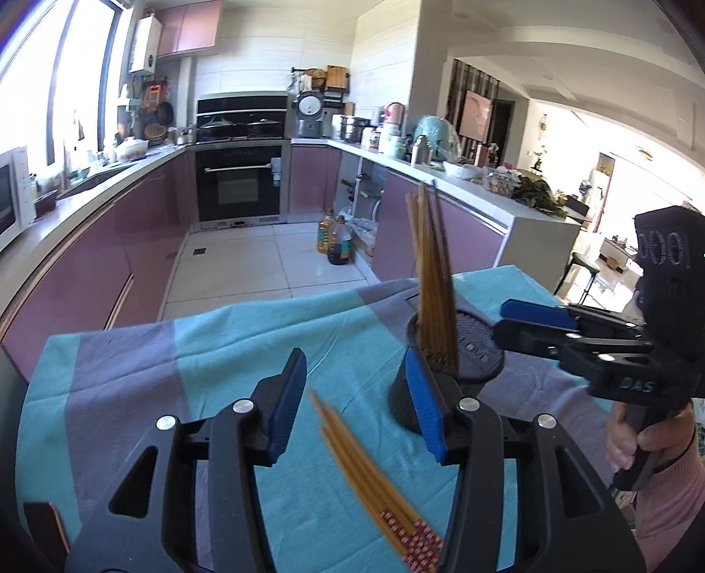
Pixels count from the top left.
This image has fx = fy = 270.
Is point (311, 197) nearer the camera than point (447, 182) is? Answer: Nope
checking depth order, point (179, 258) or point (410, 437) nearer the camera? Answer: point (410, 437)
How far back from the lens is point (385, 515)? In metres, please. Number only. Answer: 0.15
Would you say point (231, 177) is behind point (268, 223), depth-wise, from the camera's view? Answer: Nope
